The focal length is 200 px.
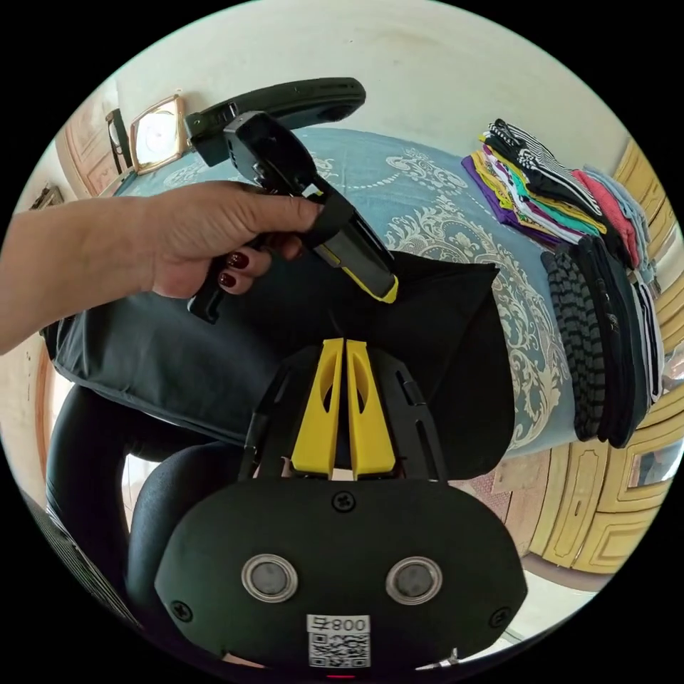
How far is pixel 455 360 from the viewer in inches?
7.38

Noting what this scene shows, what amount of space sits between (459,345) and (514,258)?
0.267 meters

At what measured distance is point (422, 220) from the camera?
0.271 meters

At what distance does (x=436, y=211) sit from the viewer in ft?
0.933

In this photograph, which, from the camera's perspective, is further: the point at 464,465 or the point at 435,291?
the point at 435,291

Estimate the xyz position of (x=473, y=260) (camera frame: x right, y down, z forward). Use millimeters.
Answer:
(195, -132, 250)

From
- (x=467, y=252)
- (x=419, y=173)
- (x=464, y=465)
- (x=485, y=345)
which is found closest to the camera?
(x=464, y=465)

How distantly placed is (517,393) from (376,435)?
226 millimetres

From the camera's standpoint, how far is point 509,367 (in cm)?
18.9

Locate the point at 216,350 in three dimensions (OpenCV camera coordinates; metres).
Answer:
(-0.126, 0.004, 0.172)

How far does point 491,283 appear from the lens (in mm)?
228

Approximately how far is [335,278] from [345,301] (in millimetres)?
29

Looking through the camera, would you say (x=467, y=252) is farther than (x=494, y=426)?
Yes

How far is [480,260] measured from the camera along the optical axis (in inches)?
9.93

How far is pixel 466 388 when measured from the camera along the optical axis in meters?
0.178

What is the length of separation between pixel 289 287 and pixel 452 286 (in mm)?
191

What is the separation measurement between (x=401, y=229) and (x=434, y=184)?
0.233 m

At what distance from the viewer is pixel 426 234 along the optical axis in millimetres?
259

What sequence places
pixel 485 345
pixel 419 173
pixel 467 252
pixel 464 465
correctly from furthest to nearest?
1. pixel 419 173
2. pixel 467 252
3. pixel 485 345
4. pixel 464 465

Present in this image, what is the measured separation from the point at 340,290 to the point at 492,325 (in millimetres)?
191

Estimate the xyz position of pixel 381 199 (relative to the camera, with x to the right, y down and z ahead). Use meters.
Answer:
(0.062, -0.255, 0.286)

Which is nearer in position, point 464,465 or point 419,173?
point 464,465

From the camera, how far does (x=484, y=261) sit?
25.2cm
